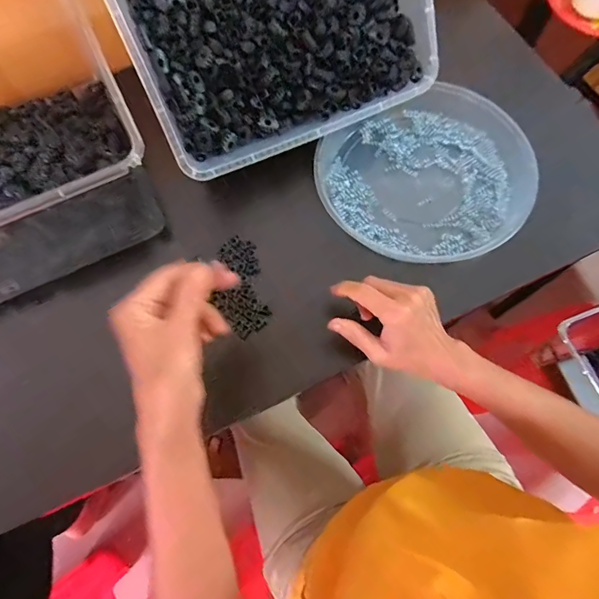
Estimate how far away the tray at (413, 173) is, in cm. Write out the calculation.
Edges: (314, 173), (539, 173)
Real size ~ 25.5 cm
Apparent size = 539 - 314 = 225 px
Focal length ~ 410 px
Distance = focal length * real size / apparent size = 410 * 25.5 / 225 = 46.5 cm
